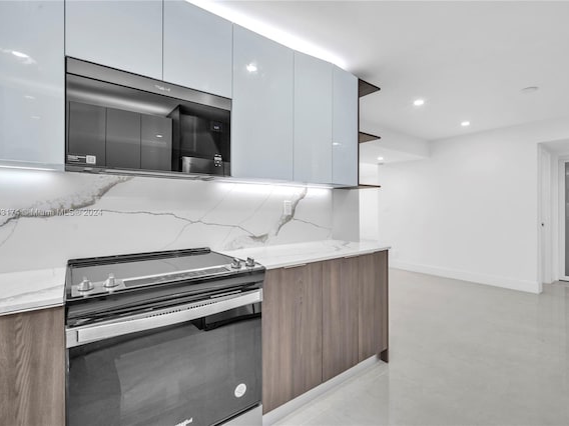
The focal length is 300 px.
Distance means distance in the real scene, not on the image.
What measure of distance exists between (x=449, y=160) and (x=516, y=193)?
1.19 metres

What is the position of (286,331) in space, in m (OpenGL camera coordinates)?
(0.01, -0.73, -1.84)

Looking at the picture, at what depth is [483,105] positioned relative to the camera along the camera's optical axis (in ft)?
11.8

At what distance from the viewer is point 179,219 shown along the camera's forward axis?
2069 mm

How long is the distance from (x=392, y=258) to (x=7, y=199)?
6.03m

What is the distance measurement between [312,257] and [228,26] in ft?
5.16

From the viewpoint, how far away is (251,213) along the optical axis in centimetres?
242

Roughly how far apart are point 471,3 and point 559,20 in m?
0.71

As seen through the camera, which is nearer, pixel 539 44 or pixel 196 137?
pixel 196 137

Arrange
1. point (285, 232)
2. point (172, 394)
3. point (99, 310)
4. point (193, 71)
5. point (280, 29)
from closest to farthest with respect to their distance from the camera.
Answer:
point (99, 310)
point (172, 394)
point (193, 71)
point (280, 29)
point (285, 232)

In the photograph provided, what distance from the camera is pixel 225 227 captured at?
7.46ft

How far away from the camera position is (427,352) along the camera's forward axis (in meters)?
2.61

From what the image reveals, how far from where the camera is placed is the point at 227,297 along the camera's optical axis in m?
1.56

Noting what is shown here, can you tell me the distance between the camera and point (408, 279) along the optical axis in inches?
206

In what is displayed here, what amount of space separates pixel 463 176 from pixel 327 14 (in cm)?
429

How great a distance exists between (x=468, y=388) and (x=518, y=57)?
2.67 metres

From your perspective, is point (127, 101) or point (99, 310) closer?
point (99, 310)

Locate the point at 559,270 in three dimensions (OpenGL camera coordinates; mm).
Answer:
(4760, -997, -4994)

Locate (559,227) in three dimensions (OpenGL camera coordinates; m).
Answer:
(4.70, -0.25, -4.93)

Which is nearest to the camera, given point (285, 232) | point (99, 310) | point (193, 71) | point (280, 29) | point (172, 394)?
point (99, 310)

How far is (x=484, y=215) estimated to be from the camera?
4.85 meters

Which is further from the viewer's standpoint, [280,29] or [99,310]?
[280,29]

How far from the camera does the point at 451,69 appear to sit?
268 cm
